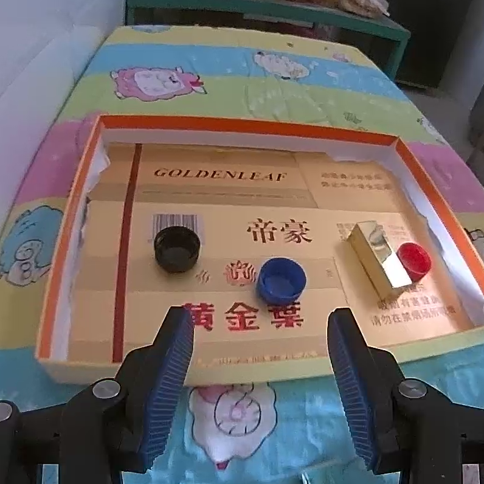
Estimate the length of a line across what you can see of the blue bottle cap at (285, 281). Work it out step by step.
Real size: about 3.2 cm
Edges: (256, 281), (306, 281)
Size in the image = 306 - 256 = 50 px
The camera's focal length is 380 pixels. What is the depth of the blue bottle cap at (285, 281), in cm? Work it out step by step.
Distance from the camera = focal length * real size / size in the image = 380 * 3.2 / 50 = 24.3 cm
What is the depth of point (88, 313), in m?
0.206
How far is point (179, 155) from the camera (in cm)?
33.0
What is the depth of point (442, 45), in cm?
193.4
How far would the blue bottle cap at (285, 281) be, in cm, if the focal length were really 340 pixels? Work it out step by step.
Distance from the camera = focal length * real size / size in the image = 340 * 3.2 / 50 = 21.8 cm
